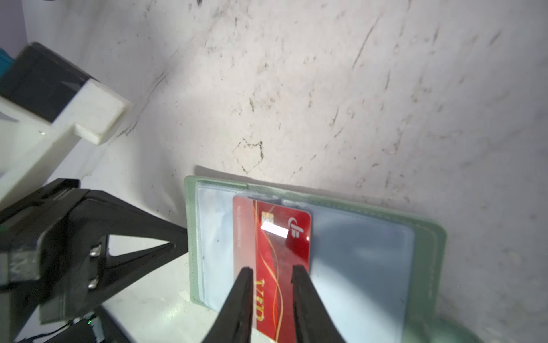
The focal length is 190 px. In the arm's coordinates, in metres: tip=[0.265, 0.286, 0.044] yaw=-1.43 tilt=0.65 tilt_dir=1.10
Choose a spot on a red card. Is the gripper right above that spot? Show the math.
Red card: pixel (275, 243)
Spot straight below the gripper: (294, 252)
Gap right in the picture ≈ -0.014 m
Gap up in the picture ≈ 0.003 m
Picture right, in the arm's axes = (cos(yaw), sin(yaw)) = (cos(-1.43), sin(-1.43)) = (0.140, -0.990)
Picture up, in the arm's axes = (-sin(yaw), cos(yaw)) = (0.990, 0.140)
Move = gap right × picture right + gap up × picture up = -0.014 × (0.140, -0.990) + 0.003 × (0.990, 0.140) = (0.001, 0.014) m
Target = tip + move = (0.265, 0.286) + (0.001, 0.014) = (0.266, 0.300) m
Distance to move = √(0.001² + 0.014²) = 0.014 m
Lined up (within 0.02 m)? 0.014 < 0.02, so yes
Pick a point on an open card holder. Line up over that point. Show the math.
Open card holder: pixel (191, 237)
Spot straight below the gripper: (294, 252)
Gap right in the picture ≈ -0.091 m
Gap up in the picture ≈ -0.010 m (measured parallel to the ground, though from here the point appears above the landing spot)
Picture right, in the arm's axes = (cos(yaw), sin(yaw)) = (cos(-1.43), sin(-1.43)) = (0.140, -0.990)
Picture up, in the arm's axes = (-sin(yaw), cos(yaw)) = (0.990, 0.140)
Move = gap right × picture right + gap up × picture up = -0.091 × (0.140, -0.990) + (-0.010) × (0.990, 0.140) = (-0.023, 0.089) m
Target = tip + move = (0.265, 0.286) + (-0.023, 0.089) = (0.242, 0.375) m
Distance to move = √((-0.023)² + 0.089²) = 0.092 m
Lined up to begin with (within 0.02 m)? 0.092 ≥ 0.02, so no
